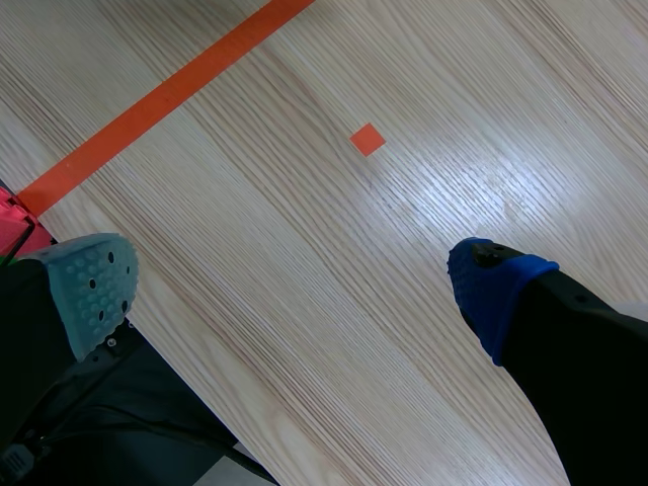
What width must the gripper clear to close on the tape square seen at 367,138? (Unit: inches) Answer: 0.8
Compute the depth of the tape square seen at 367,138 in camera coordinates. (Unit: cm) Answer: 29.6
